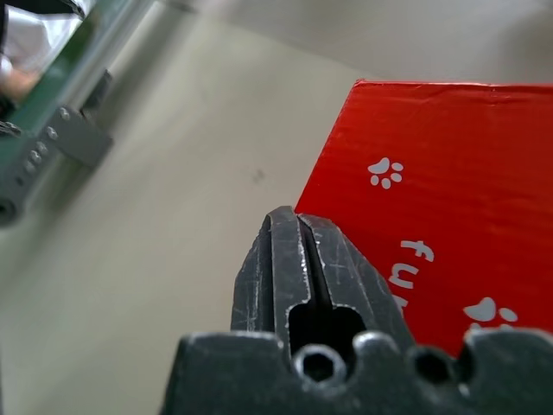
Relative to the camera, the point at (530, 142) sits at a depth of 9.5 centimeters.
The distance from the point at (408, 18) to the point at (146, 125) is 25.3 centimeters.
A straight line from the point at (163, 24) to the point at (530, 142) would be 45.7 centimeters long.
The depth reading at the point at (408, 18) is 24.7 centimeters.
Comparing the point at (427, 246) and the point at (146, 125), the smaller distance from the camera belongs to the point at (427, 246).
